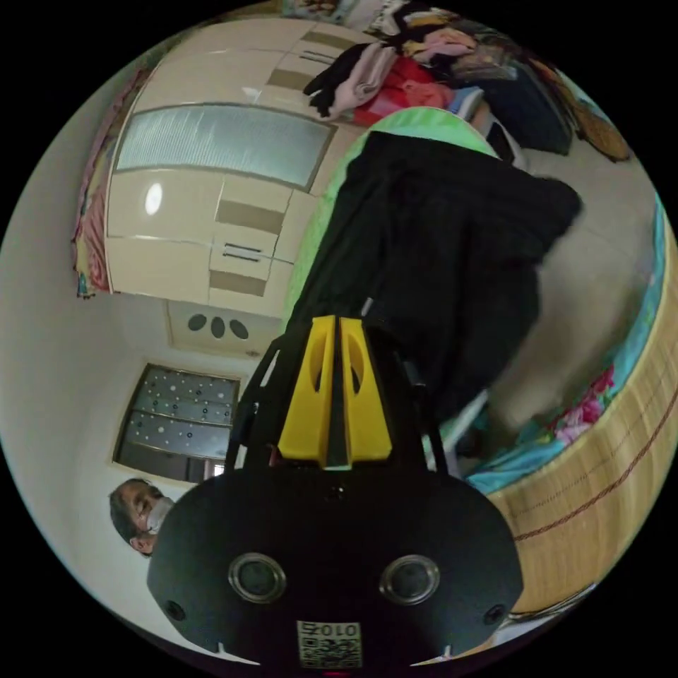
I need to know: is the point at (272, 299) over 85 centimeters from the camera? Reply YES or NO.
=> YES
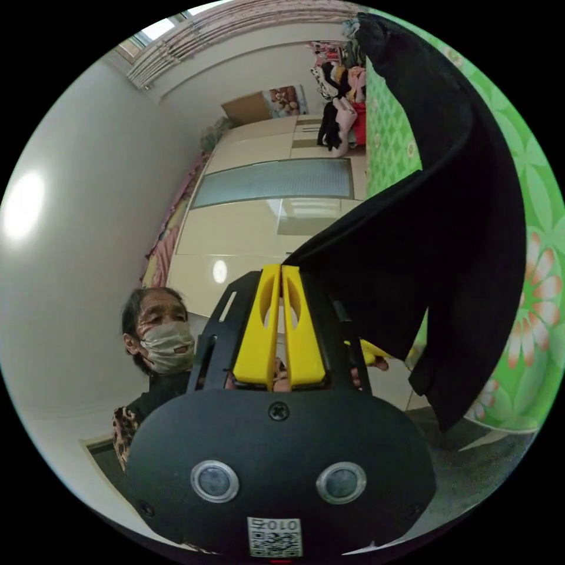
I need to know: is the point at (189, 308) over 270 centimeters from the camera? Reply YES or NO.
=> NO
